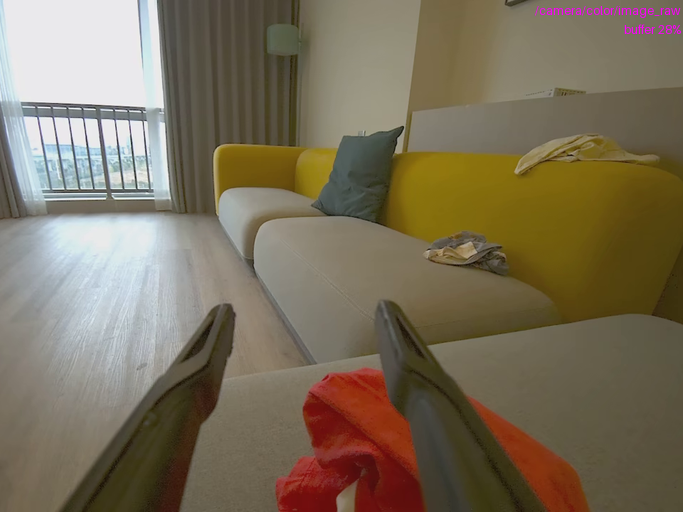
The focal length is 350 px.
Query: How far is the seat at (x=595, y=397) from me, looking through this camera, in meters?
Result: approx. 0.50 m
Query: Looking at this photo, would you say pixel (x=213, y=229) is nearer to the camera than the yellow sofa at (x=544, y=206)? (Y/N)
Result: N
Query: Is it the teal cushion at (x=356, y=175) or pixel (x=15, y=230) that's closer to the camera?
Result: the teal cushion at (x=356, y=175)
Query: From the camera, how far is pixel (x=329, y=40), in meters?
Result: approx. 2.69 m
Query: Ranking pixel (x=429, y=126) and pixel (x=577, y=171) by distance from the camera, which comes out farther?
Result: pixel (x=429, y=126)
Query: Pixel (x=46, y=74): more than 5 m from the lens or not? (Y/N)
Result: N
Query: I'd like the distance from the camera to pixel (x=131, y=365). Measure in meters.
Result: approx. 1.03 m
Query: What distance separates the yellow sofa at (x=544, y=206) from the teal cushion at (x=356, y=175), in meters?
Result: approx. 0.83 m
